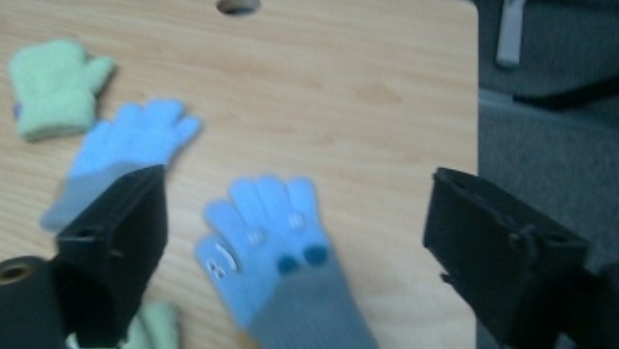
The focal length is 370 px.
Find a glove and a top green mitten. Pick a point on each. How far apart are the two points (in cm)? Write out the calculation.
Glove: pixel (269, 261), depth ≈ 21.8 cm
Top green mitten: pixel (60, 78), depth ≈ 31.0 cm
Gap in the image plane ≈ 22.0 cm
Depth gap = 31.0 − 21.8 = 9.2 cm
Straight-line distance = √(gap in the image plane² + depth gap²) = √(22.0² + 9.2²) = 23.8 cm
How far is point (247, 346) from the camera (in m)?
0.200
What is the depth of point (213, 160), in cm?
27.9
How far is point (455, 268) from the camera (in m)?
0.083
